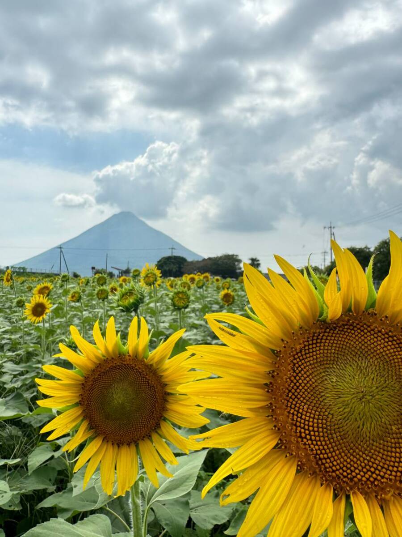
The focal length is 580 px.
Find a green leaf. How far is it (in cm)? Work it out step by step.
Pixel: (179, 477)
Opposite edges: (150, 505), (206, 449)
Size in the image = √((206 − 150)² + (505 − 449)²) = 79 px
Real size ≈ 9.4 cm
Depth = focal length × real size ÷ size in the image = 580 × 9.4 ÷ 79 = 69.0 cm
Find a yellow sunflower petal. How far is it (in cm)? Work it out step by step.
Pixel: (233, 432)
Opposite edges: (190, 438), (272, 422)
Size in the image = √((272 − 190)² + (438 − 422)²) = 84 px
Real size ≈ 7.2 cm
Depth = focal length × real size ÷ size in the image = 580 × 7.2 ÷ 84 = 49.7 cm
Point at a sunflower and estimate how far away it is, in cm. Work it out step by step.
Pixel: (121, 403)
Opposite edges: (97, 321), (156, 486)
Size in the image = √((156 − 97)² + (486 − 321)²) = 175 px
Real size ≈ 20.7 cm
Depth = focal length × real size ÷ size in the image = 580 × 20.7 ÷ 175 = 68.6 cm
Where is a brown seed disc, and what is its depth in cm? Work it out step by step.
Pixel: (123, 400)
Opposite edges: (116, 358), (130, 443)
Size in the image = √((130 − 116)² + (443 − 358)²) = 86 px
Real size ≈ 10.1 cm
Depth = focal length × real size ÷ size in the image = 580 × 10.1 ÷ 86 = 68.1 cm
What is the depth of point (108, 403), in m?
0.68
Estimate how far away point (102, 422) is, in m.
0.68
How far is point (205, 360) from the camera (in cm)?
51.5
